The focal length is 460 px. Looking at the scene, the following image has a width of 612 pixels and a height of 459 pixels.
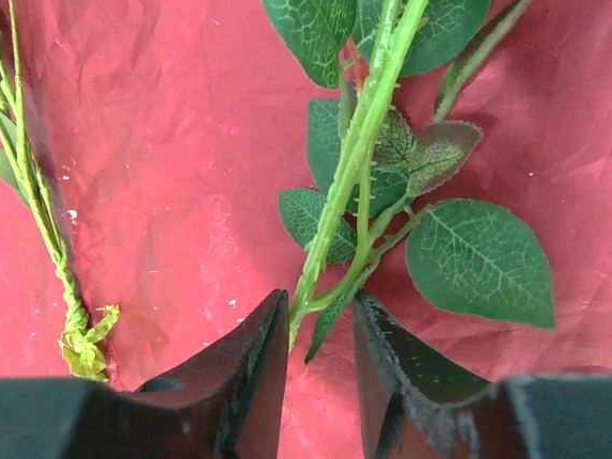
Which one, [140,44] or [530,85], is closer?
[530,85]

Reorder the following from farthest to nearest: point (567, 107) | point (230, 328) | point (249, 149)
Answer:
1. point (230, 328)
2. point (249, 149)
3. point (567, 107)

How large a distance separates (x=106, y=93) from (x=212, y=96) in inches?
2.19

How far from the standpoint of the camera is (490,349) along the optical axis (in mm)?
130

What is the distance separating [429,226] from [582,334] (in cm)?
4.9

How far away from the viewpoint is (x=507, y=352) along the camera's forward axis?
0.420 feet

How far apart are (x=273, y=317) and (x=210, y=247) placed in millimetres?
71

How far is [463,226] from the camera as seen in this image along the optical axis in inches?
4.81

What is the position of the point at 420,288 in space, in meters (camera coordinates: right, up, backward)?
(0.032, -0.016, -0.127)

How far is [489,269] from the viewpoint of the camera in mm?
118

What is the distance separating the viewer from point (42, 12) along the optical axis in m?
0.200

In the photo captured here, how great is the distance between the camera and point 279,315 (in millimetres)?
118

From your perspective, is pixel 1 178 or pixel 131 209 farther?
pixel 1 178

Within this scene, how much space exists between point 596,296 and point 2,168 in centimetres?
24.7

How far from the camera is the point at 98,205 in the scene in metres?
0.209

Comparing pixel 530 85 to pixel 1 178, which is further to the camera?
pixel 1 178

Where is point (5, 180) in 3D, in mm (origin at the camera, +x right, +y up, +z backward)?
(-141, 23, -222)

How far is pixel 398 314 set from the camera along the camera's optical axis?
0.143 m

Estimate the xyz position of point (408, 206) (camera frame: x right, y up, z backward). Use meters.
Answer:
(0.029, 0.006, -0.129)

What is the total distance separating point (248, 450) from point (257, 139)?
0.355ft

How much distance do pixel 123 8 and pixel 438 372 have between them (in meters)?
0.171

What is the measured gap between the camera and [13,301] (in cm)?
25.5

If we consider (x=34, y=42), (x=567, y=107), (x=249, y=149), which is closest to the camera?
(x=567, y=107)
